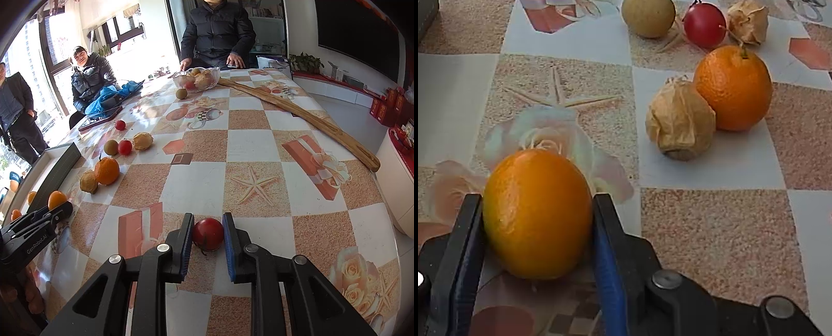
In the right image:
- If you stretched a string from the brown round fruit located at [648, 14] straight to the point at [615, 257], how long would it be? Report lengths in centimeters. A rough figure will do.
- The brown round fruit located at [648, 14] and the point at [615, 257] sit about 13 centimeters from each other.
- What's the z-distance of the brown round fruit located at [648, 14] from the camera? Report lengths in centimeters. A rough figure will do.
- The range from the camera to the brown round fruit located at [648, 14] is 18 centimeters.
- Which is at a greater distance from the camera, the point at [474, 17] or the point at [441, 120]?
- Of the point at [474, 17] and the point at [441, 120], the one sitting further away is the point at [474, 17].
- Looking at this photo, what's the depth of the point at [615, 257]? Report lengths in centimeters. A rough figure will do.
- Looking through the camera, the point at [615, 257] is about 9 centimeters away.
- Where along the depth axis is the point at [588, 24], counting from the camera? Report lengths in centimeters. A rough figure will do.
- The scene depth at the point at [588, 24] is 19 centimeters.
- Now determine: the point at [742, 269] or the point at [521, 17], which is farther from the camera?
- Between the point at [742, 269] and the point at [521, 17], the greater distance from the camera belongs to the point at [521, 17].
